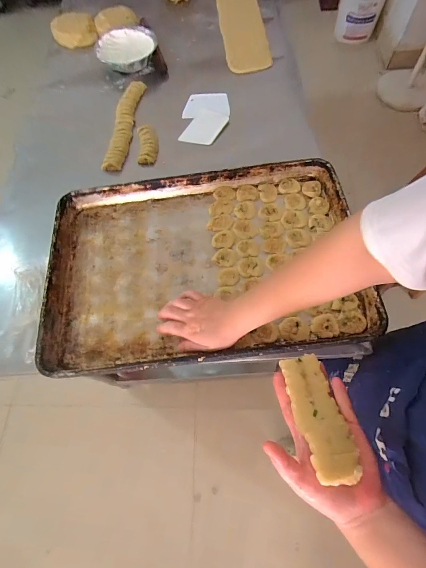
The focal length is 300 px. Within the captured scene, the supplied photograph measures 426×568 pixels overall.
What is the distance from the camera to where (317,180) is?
66.2 centimetres

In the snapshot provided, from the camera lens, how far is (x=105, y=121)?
83.0 cm

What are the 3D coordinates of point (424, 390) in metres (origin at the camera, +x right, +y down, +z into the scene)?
(0.248, 0.125, 0.352)

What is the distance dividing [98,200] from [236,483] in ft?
3.284

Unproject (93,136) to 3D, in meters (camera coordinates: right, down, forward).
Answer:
(-0.330, -0.407, 0.830)

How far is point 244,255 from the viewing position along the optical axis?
1.988 feet

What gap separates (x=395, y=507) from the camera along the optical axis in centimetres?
30.0

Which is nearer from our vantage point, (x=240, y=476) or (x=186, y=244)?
(x=186, y=244)

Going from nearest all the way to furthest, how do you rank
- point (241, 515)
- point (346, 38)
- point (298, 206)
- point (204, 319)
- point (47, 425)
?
point (204, 319) → point (298, 206) → point (241, 515) → point (47, 425) → point (346, 38)

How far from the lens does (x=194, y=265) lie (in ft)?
1.984

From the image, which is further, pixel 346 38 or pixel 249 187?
pixel 346 38

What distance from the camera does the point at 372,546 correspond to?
28.3cm

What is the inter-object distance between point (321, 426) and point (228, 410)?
913 mm

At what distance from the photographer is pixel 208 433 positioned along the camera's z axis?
1.155 meters

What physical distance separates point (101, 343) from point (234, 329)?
0.816 ft

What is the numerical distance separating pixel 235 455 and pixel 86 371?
2.689 feet

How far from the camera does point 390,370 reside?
19.00 inches

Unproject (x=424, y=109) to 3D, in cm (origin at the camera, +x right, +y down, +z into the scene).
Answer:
(117.5, -97.1, 167.3)

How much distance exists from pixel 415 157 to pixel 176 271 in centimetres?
173.3

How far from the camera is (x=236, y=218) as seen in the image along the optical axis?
0.634 m

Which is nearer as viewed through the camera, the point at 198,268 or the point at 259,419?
the point at 198,268

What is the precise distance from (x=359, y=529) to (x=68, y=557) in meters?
1.558

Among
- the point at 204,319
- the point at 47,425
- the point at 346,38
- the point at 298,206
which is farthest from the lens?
the point at 346,38
